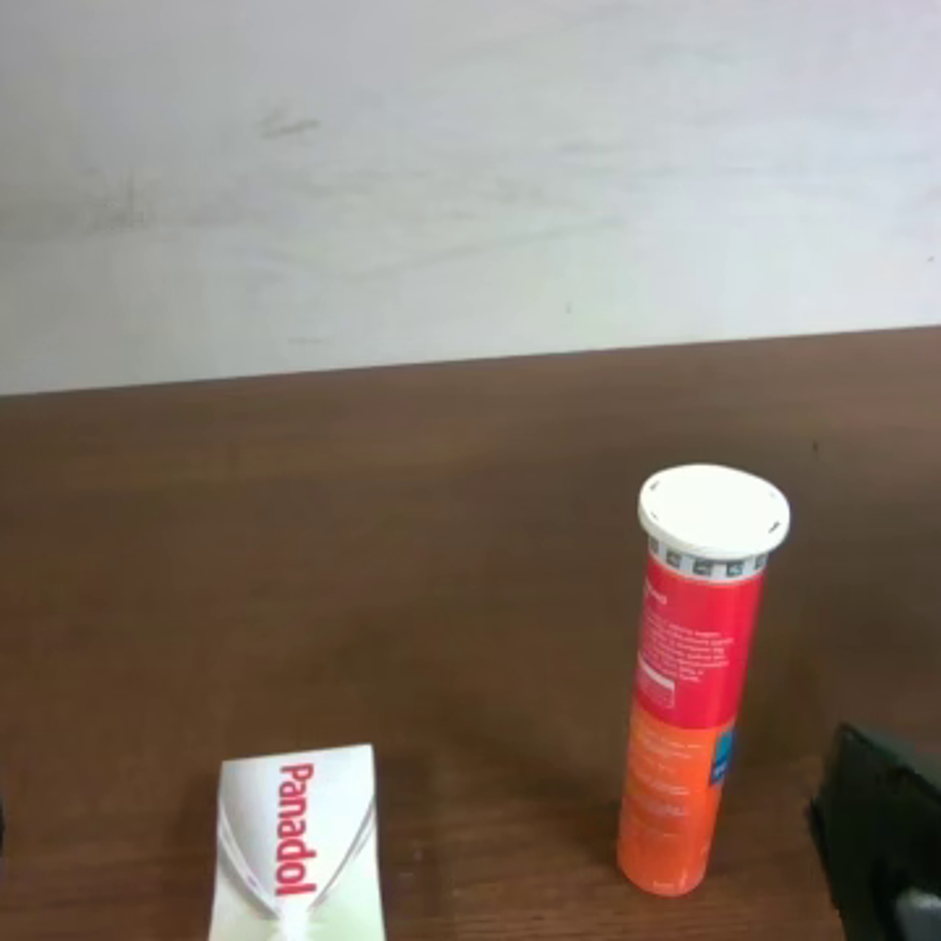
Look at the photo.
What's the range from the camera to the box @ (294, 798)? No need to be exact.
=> Looks like 26 centimeters.
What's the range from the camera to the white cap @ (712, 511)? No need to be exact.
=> Looks like 20 centimeters.
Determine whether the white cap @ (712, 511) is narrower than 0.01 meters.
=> no
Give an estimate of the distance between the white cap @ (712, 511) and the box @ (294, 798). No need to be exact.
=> roughly 15 centimeters
